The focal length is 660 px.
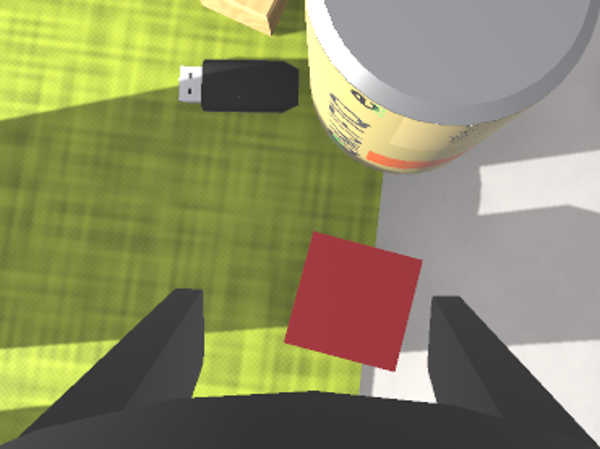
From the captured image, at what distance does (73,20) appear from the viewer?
27.0cm

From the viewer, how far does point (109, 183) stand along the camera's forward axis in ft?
0.875

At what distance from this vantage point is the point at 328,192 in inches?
10.37

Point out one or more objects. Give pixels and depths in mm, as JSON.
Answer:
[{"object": "block", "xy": [354, 302], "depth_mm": 223}, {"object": "plug", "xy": [240, 86], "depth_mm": 258}]

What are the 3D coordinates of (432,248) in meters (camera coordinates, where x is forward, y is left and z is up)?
(0.264, -0.053, -0.009)

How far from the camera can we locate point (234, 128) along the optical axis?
0.266 meters

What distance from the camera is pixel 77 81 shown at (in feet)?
0.882

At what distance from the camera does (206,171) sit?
26.5 cm

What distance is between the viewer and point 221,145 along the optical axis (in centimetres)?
26.6

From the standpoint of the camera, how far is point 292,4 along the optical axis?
26.7 cm
